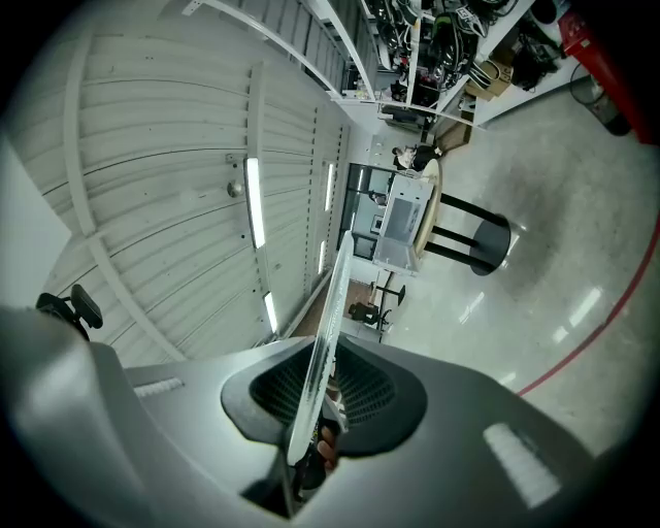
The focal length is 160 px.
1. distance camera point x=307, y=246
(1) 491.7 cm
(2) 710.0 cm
(1) 491.7 cm
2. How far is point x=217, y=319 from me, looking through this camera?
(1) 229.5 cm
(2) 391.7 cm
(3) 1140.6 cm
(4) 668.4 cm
(1) 229.5 cm
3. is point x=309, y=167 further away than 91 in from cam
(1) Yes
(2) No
(1) Yes
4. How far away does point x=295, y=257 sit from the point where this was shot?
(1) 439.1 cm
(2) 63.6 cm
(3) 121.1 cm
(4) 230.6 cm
(1) 439.1 cm
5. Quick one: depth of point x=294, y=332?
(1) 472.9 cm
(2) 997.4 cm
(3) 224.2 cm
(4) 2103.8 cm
(1) 472.9 cm
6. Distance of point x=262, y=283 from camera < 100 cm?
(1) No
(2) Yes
(1) No
